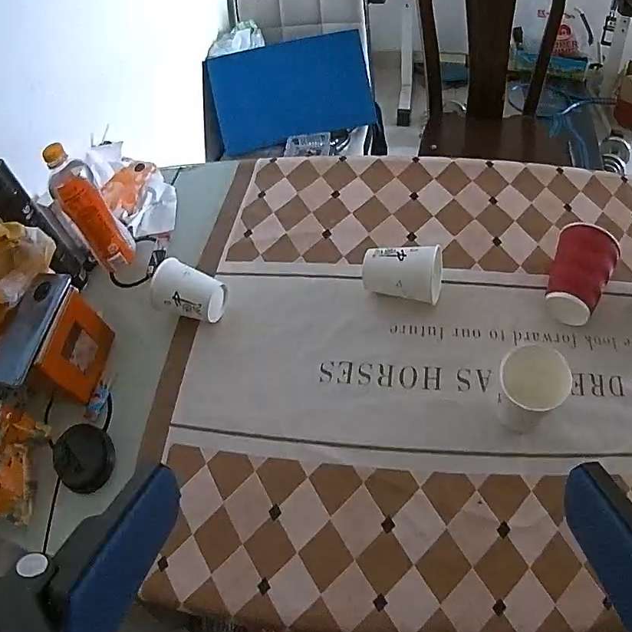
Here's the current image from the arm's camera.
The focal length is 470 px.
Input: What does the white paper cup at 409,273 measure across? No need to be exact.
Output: 0.06 m
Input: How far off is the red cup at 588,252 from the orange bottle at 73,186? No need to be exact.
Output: 0.67 m
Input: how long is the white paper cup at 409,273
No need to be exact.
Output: 0.10 m
